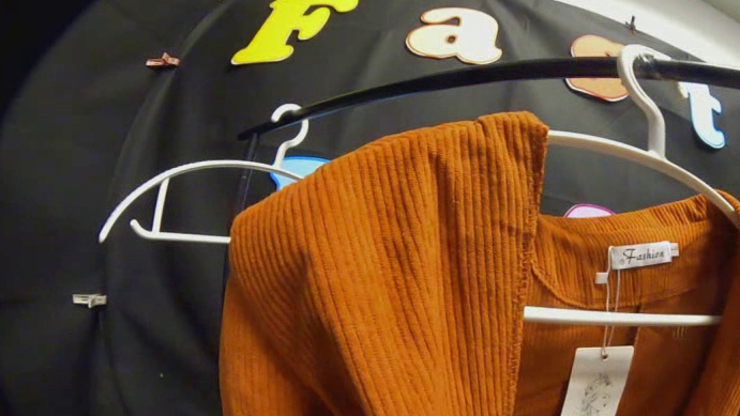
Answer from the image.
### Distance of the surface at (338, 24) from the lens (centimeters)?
About 83.0 centimeters

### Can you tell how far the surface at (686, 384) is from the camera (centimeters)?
About 12.0 centimeters

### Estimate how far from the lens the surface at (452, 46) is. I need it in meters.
About 0.754 meters

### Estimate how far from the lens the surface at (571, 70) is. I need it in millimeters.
About 180 millimeters

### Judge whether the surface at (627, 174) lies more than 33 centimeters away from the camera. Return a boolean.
True

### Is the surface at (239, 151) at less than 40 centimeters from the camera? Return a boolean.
False

